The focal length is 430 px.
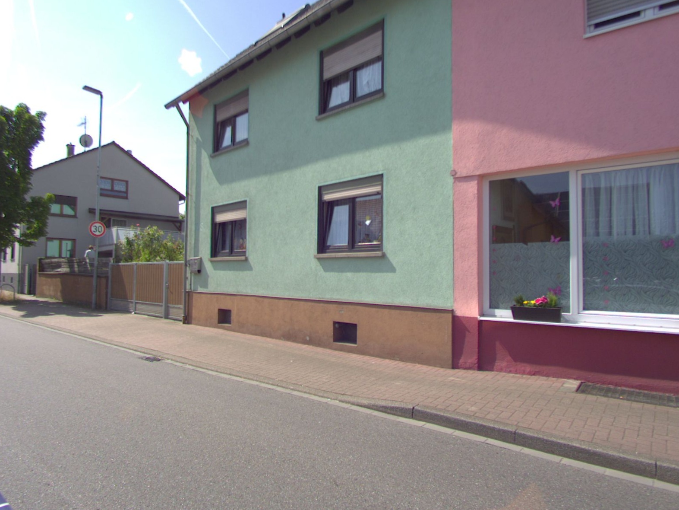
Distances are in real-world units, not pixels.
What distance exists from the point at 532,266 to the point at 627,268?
102 cm

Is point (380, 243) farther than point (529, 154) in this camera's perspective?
Yes

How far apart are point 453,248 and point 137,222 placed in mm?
28442

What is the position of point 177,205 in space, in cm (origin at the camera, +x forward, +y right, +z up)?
(3197, -1237, 364)

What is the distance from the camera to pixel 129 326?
11.5m

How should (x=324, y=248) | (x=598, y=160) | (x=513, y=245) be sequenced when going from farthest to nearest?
(x=324, y=248) → (x=513, y=245) → (x=598, y=160)

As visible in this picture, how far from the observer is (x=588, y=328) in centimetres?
538

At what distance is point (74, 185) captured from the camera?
88.3 feet

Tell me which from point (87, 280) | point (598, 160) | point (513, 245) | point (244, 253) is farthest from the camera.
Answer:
point (87, 280)

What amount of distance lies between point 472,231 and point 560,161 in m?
1.36

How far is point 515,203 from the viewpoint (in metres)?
6.88

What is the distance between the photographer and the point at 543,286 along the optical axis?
234 inches

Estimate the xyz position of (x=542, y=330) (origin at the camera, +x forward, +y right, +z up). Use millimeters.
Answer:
(5769, 2606, -946)

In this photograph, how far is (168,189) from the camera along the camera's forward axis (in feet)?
104

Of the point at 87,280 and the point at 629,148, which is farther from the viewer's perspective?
the point at 87,280

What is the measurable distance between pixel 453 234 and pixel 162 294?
955cm

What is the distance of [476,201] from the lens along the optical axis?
628cm

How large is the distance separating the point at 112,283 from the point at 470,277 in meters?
13.6

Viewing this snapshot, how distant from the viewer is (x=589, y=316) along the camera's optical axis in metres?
5.60

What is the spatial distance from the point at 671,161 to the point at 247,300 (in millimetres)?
7597

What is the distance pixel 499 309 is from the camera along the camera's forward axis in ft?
20.4

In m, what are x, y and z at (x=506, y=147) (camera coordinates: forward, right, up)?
(6.05, 2.26, 1.42)

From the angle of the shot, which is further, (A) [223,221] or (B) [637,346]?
(A) [223,221]
